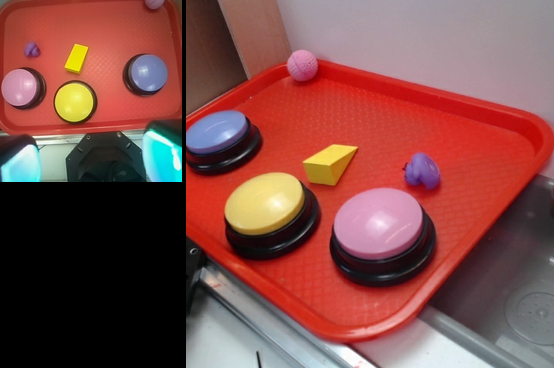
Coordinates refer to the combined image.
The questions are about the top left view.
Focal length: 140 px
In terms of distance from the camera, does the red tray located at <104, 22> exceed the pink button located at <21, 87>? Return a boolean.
True
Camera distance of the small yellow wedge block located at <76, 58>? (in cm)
Approximately 29 cm.
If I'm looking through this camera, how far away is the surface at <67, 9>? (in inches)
That's 13 in.
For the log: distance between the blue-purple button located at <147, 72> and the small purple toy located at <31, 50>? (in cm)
It comes to 24 cm.
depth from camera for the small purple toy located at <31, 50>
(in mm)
The small purple toy located at <31, 50> sits about 304 mm away.
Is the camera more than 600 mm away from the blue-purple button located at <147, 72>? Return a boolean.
False
